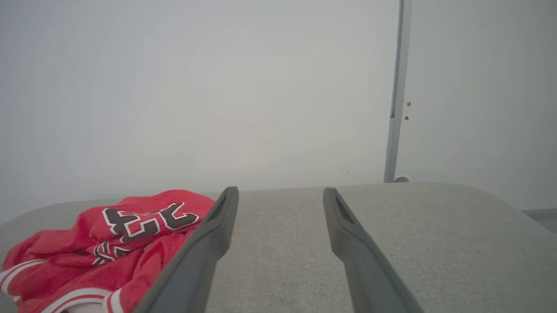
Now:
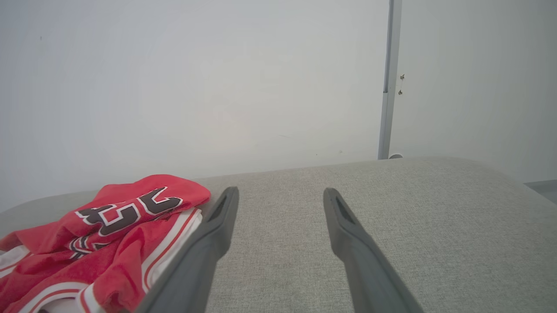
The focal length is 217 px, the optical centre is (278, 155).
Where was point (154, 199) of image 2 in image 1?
[173, 214]
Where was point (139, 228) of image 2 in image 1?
[160, 242]
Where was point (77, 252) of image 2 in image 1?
[100, 257]
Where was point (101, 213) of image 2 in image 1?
[126, 224]
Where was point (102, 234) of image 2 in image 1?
[124, 241]
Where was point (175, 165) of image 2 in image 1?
[186, 178]
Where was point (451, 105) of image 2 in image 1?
[457, 131]
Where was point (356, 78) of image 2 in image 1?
[363, 103]
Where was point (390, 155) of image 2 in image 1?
[395, 178]
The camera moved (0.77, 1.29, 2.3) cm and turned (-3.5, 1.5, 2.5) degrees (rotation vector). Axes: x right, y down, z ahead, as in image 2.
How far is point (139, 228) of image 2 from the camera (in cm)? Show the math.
Match in image 1: (160, 242)
Lens distortion: small
With the camera's turn undone = (160, 242) rotated by (3.5, -1.5, -2.5) degrees = (159, 233)
Shift in x = 159 - 139 = 20 px
Pixels from centre = 159 - 278 = -119 px
Depth = (focal length * move right - pixels from centre * move ahead) / shift = (217 * 0.77 - (-119) * 2.3) / 20 = (167.09 - (-273.7)) / 20 = 440.79 / 20 = 22.0 cm
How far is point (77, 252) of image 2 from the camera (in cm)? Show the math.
Match in image 1: (100, 257)
Lens distortion: too large to triangulate
Depth: about 23.0 cm
